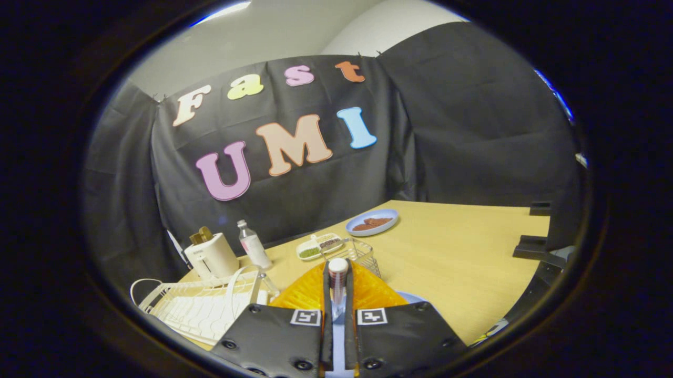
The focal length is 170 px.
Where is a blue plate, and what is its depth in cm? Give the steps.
Location: (386, 213)
Endpoints: (347, 231), (398, 214)
Size in pixels = sqrt((398 - 347)^2 + (231 - 214)^2) = 54 px
True size: about 21.1 cm
Depth = focal length * true size / size in pixels = 170 * 21.1 / 54 = 66.4 cm
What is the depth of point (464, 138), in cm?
70.4
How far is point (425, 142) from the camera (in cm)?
94.9
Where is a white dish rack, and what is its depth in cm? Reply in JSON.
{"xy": [216, 300], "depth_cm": 28.8}
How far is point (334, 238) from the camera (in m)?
0.604
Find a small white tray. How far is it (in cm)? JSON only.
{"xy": [312, 243], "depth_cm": 62.1}
